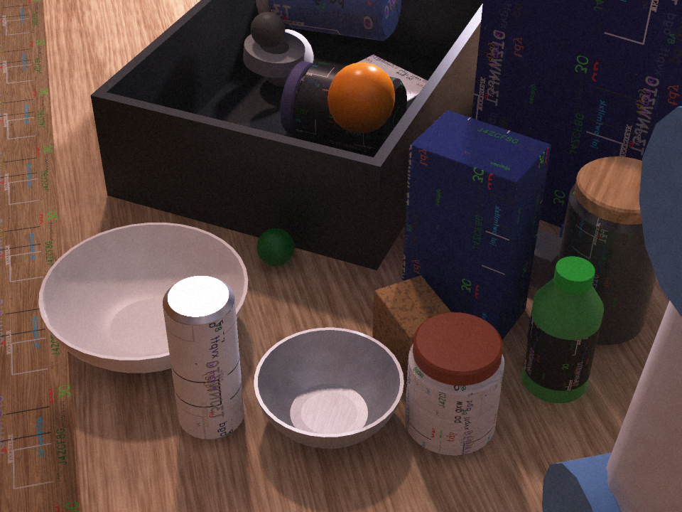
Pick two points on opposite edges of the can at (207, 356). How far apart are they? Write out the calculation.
True span: about 5.2 cm
Edge pixels: (170, 360), (239, 354)
Span in the image = sqrt((239 - 170)^2 + (360 - 354)^2) = 69 px
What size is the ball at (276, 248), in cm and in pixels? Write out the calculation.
True span: about 3.5 cm
Edge pixels: (262, 233), (288, 260)
Span in the image = sqrt((288 - 262)^2 + (260 - 233)^2) = 37 px
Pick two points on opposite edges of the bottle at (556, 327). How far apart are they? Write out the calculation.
True span: about 5.4 cm
Edge pixels: (529, 322), (597, 336)
Span in the image = sqrt((597 - 529)^2 + (336 - 322)^2) = 69 px
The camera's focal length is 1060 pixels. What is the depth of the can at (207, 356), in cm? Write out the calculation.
Distance = focal length * true span / span in the image = 1060 * 5.2 / 69 = 79.9 cm
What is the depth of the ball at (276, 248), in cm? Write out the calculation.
Distance = focal length * true span / span in the image = 1060 * 3.5 / 37 = 100.3 cm
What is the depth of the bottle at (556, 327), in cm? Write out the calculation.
Distance = focal length * true span / span in the image = 1060 * 5.4 / 69 = 83.0 cm
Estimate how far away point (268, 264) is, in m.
1.003
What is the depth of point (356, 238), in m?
0.997
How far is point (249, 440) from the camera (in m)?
0.850
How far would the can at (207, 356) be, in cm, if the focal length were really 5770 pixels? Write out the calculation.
Distance = focal length * true span / span in the image = 5770 * 5.2 / 69 = 434.8 cm
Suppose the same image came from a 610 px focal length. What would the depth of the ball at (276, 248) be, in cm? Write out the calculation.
Distance = focal length * true span / span in the image = 610 * 3.5 / 37 = 57.7 cm
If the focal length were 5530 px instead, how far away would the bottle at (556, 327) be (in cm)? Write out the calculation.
Distance = focal length * true span / span in the image = 5530 * 5.4 / 69 = 432.8 cm
